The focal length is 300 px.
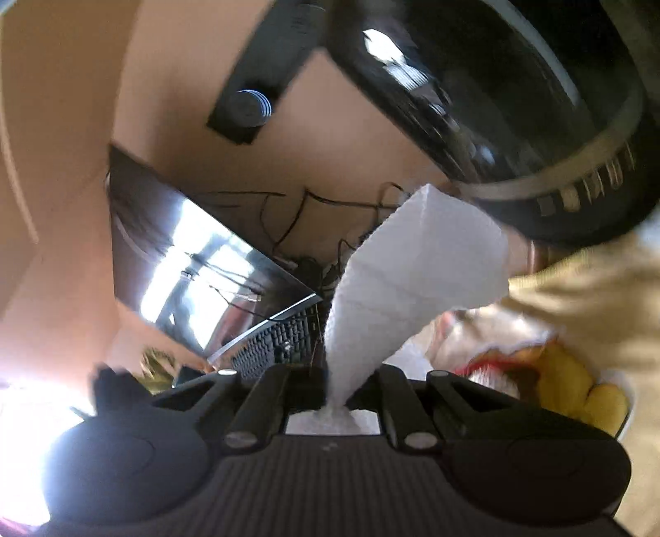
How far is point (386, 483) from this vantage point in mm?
43

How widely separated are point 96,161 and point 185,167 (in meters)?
0.237

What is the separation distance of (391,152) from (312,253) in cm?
28.4

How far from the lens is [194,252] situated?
1.611 feet

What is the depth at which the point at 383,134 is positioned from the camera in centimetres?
40.4

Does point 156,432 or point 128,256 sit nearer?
point 156,432

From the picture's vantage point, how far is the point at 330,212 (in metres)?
0.544

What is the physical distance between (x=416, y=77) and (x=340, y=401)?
0.174 meters

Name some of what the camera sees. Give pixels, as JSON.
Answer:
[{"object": "white cloth", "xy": [413, 281]}]

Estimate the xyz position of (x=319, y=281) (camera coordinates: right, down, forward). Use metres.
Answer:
(-0.024, 0.010, 0.632)

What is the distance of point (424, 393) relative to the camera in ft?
0.260

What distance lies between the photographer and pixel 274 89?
1.210 ft

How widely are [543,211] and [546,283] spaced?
0.113 metres

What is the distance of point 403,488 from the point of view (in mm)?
41

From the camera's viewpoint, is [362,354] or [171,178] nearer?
[362,354]

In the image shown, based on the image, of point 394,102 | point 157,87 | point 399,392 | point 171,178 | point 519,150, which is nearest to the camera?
point 399,392

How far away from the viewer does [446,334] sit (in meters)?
0.328

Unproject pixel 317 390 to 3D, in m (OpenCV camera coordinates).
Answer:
(-0.004, 0.036, 0.090)
